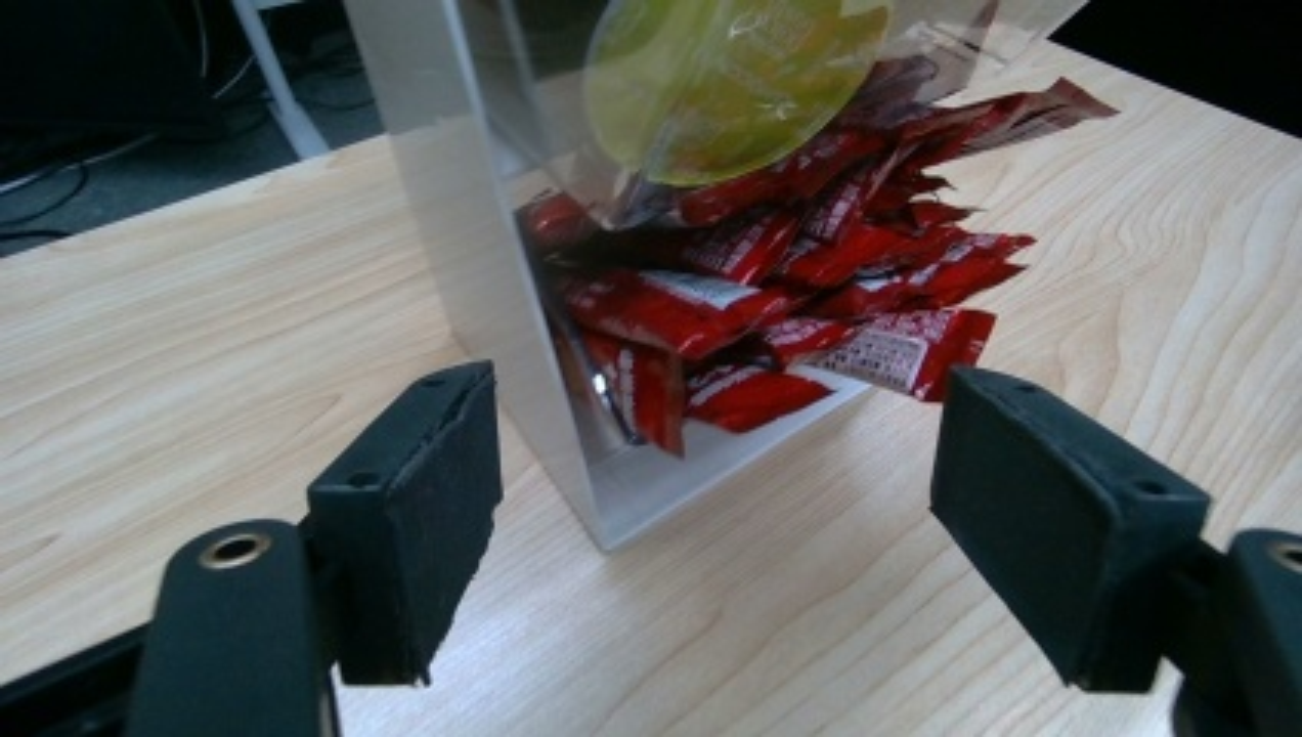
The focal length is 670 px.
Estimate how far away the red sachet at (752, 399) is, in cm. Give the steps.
Physical size ≈ 2.8 cm
Endpoints: (689, 399), (815, 399)
Size in the image = 815 - 689 = 126 px
Depth = focal length · physical size / size in the image = 670 · 2.8 / 126 = 14.9 cm
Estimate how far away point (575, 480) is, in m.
0.212
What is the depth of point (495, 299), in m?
0.193
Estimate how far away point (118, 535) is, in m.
0.226
